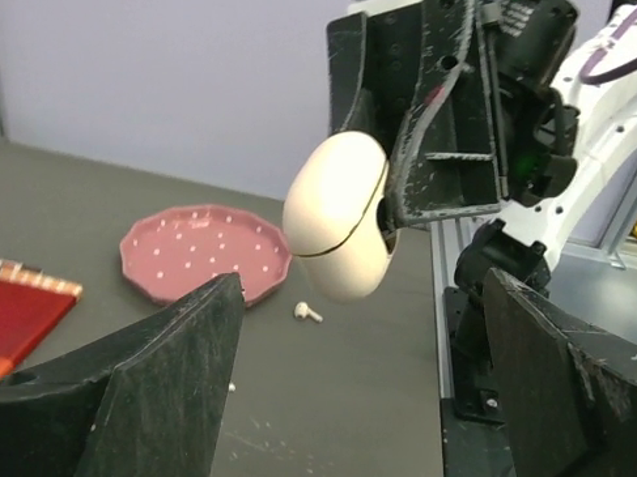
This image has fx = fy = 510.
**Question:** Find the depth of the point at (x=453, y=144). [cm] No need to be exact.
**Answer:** 22 cm

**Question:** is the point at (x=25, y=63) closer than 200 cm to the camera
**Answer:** Yes

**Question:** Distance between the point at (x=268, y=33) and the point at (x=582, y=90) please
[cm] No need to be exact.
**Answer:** 47 cm

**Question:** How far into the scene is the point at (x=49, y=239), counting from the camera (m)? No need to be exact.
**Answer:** 0.62 m

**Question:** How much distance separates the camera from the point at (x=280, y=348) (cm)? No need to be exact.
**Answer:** 54 cm

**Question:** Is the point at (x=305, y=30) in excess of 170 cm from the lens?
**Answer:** No

